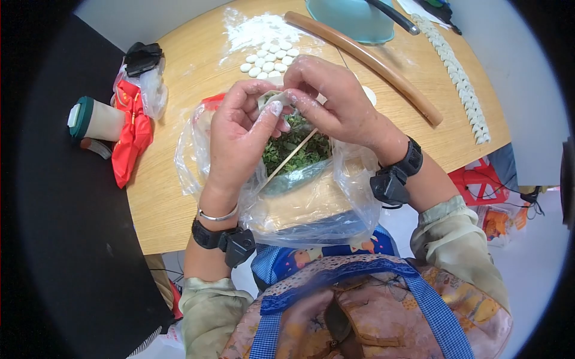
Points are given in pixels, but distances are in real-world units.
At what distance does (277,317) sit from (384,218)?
1005 mm

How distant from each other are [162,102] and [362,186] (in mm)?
427

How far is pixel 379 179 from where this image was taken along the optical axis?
0.213 m

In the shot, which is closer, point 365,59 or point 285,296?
point 285,296

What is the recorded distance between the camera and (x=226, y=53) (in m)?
0.312

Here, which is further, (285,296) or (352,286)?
(285,296)

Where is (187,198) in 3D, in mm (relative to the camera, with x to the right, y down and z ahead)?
(-210, 29, 315)

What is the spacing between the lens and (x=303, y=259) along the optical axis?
0.364 m

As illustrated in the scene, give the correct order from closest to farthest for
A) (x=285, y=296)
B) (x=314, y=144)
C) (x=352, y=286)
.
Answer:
1. (x=352, y=286)
2. (x=285, y=296)
3. (x=314, y=144)

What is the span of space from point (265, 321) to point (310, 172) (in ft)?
0.717

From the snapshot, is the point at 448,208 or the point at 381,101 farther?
the point at 381,101

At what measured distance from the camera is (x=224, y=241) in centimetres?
23.4

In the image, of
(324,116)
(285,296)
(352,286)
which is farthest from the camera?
(285,296)

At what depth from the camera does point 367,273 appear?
0.203 meters

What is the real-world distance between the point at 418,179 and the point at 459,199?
93 mm

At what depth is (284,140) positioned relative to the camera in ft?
0.908

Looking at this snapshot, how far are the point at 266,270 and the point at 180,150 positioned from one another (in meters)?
0.321

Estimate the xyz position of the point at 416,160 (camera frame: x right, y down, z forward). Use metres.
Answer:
(0.155, -0.030, 0.200)

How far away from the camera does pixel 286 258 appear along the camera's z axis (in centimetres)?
39.6

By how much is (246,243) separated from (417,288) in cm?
22.4

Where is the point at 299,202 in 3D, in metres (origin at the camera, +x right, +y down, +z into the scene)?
(0.007, 0.029, 0.284)

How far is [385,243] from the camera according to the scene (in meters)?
0.386

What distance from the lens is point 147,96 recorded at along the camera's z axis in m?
0.259
